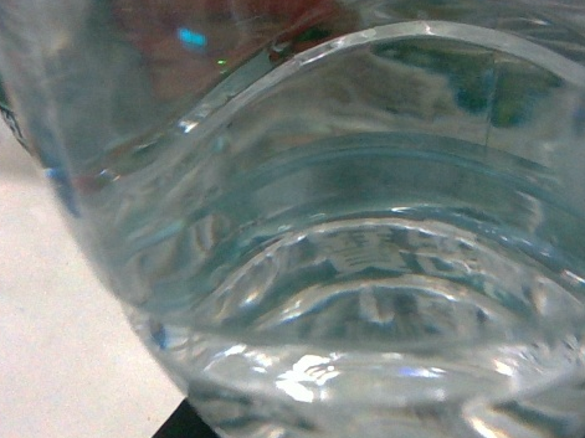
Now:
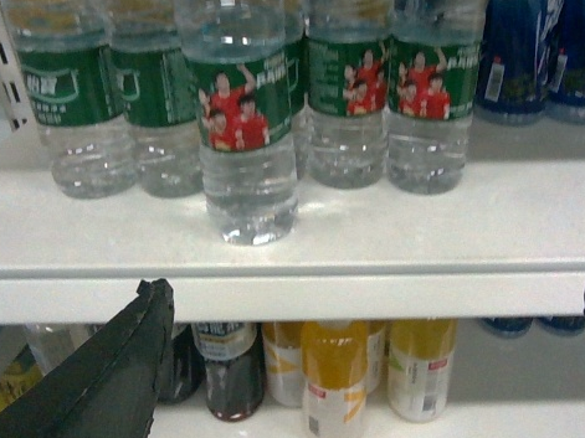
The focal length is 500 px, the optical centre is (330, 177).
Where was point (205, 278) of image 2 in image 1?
out of view
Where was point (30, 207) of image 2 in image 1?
[56, 290]
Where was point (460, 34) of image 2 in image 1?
out of view
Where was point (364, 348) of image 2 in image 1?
out of view
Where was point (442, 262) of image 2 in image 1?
out of view
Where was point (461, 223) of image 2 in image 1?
out of view
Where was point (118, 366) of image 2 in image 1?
on the gripper
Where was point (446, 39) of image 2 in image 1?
out of view
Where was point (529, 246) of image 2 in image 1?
out of view
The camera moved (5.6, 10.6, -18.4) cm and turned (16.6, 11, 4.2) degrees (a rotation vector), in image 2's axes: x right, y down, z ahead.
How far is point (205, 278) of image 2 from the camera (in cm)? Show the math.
Same point in image 1: out of view, so can't triangulate
Depth ≈ 30.5 cm
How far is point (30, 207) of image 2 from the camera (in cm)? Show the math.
Same point in image 1: (56, 290)
Lens distortion: small
Without the rotation = (56, 290) rotated by (-16.6, -11, -4.2) degrees = (-120, 522)
Parallax in y = 522 - 207 = 315 px
Pixels from centre = 522 - 177 = 345 px
Depth = (focal length × move down - pixels from centre × move ahead) / parallax = (500 × 10.6 - 345 × (-18.4)) / 315 = (5300 - (-6348)) / 315 = 11648 / 315 = 37.0 cm
